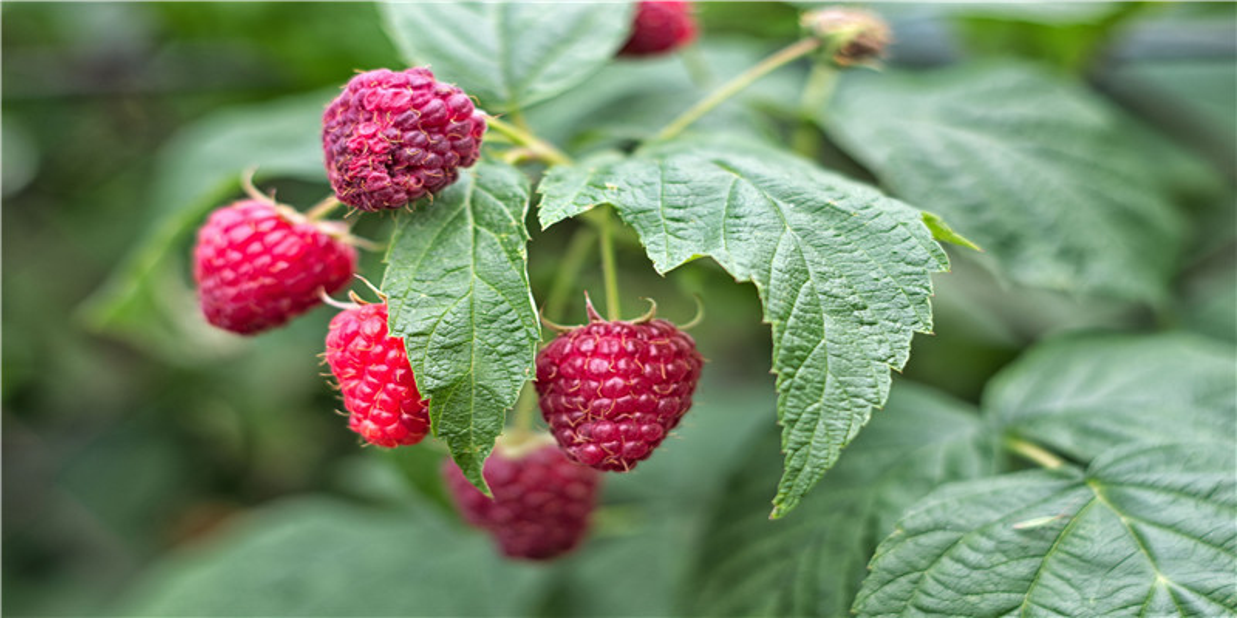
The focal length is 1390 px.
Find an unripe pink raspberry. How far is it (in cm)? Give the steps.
Pixel: (616, 388)
Edges: (551, 427), (695, 342)
Apparent size = √((695 - 551)² + (427 - 342)²) = 167 px
True size ≈ 1.9 cm
Distance = focal length × true size / apparent size = 1390 × 1.9 / 167 = 15.8 cm
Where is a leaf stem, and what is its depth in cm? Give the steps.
Pixel: (738, 85)
Edges: (653, 138), (818, 39)
Apparent size = √((818 - 653)² + (138 - 39)²) = 192 px
True size ≈ 2.8 cm
Distance = focal length × true size / apparent size = 1390 × 2.8 / 192 = 20.3 cm
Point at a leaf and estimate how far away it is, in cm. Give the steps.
Pixel: (793, 268)
Edges: (642, 153), (899, 366)
Apparent size = √((899 - 642)² + (366 - 153)²) = 334 px
True size ≈ 3.7 cm
Distance = focal length × true size / apparent size = 1390 × 3.7 / 334 = 15.4 cm
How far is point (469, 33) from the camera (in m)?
0.196
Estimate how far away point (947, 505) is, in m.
0.162
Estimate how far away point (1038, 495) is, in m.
0.164
